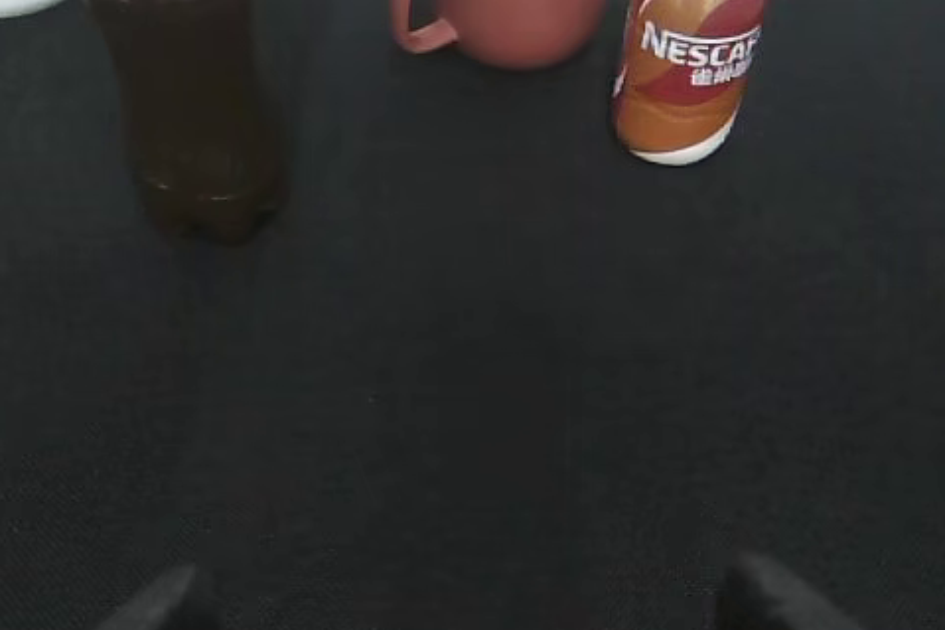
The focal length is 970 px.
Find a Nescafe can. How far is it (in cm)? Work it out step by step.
Pixel: (691, 76)
Opposite edges: (621, 63), (747, 87)
Apparent size = √((747 − 621)² + (87 − 63)²) = 128 px
Physical size ≈ 4.9 cm
Depth = focal length × physical size / apparent size = 970 × 4.9 / 128 = 37.1 cm
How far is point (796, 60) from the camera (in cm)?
42.7
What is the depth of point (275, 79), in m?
0.401
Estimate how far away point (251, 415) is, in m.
0.304
